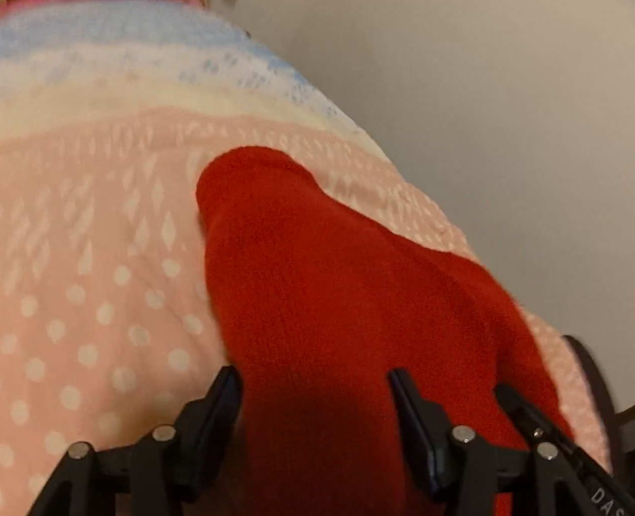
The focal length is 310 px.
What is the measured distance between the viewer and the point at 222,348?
0.363 feet

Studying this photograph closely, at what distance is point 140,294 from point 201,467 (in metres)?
0.074

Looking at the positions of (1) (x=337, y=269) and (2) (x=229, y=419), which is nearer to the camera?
(2) (x=229, y=419)

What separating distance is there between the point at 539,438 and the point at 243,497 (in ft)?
0.472

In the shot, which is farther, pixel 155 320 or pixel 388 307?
pixel 388 307

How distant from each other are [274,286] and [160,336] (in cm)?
4.8

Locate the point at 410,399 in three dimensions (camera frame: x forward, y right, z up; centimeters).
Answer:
(8.9, 3.1, -4.5)

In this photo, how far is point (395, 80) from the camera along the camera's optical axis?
108.7cm

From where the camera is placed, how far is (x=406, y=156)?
1.162 meters

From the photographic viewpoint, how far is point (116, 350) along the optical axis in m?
0.089

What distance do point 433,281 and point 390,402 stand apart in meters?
0.087

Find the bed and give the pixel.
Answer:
(42, 280)

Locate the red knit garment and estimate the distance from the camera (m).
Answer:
(318, 295), 0.113 m

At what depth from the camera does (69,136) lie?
0.142 m

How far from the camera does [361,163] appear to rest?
0.293 m

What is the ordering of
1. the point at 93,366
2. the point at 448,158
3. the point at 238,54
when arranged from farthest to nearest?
the point at 448,158
the point at 238,54
the point at 93,366

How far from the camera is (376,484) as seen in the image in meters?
0.072

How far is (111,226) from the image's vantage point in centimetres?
12.0

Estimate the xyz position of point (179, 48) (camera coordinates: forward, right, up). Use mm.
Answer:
(318, -184, 298)
